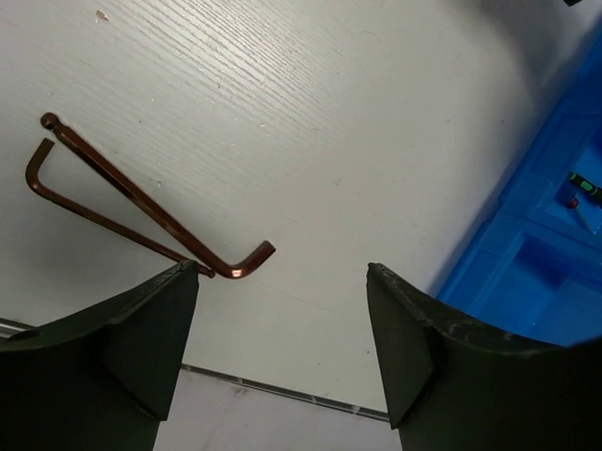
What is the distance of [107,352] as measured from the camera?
7.9 centimetres

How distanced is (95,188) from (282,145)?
0.135 meters

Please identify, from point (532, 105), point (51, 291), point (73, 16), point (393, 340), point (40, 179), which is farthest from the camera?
point (532, 105)

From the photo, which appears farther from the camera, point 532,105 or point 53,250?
point 532,105

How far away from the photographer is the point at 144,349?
0.098m

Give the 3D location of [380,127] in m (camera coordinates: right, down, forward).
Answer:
(0.073, -0.086, 0.312)

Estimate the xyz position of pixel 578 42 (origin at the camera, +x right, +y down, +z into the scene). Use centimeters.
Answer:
(28.5, -18.7, 36.6)

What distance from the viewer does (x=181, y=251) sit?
0.923ft

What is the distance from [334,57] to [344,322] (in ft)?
0.802

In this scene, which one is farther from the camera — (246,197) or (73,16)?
(246,197)

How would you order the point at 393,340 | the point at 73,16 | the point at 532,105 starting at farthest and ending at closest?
the point at 532,105, the point at 73,16, the point at 393,340

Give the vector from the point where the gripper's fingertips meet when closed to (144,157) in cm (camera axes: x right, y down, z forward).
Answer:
(-9.6, -6.6, 10.1)

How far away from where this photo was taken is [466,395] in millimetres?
63

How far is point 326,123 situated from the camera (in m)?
0.292

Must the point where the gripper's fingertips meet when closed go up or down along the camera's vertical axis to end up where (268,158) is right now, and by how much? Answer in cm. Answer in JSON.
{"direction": "up", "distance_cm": 7.1}

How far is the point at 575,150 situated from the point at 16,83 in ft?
1.448

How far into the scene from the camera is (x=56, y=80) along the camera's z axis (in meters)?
0.217

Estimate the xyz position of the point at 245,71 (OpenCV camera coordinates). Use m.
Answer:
(-0.034, -0.110, 0.256)

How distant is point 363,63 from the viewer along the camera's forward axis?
0.941 feet

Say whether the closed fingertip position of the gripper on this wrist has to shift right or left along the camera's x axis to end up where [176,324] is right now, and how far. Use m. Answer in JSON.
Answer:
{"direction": "left", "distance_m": 0.034}

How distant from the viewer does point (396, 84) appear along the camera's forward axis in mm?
304

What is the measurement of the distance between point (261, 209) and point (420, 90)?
0.559 feet

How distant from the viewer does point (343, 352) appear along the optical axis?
1.270 ft

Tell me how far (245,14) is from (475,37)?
0.206 m

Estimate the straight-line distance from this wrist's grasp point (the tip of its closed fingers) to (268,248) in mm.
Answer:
156

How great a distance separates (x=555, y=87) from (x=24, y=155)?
47.0 cm

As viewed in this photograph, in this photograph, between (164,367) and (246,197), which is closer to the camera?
(164,367)
